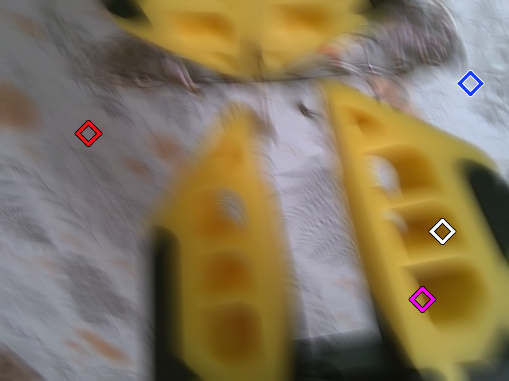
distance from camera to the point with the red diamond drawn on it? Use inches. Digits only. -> 12.4
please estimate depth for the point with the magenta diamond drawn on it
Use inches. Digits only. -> 2.8
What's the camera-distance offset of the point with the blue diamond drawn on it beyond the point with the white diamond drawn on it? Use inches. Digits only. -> 7.8
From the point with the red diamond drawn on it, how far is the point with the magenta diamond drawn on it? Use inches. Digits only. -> 12.5
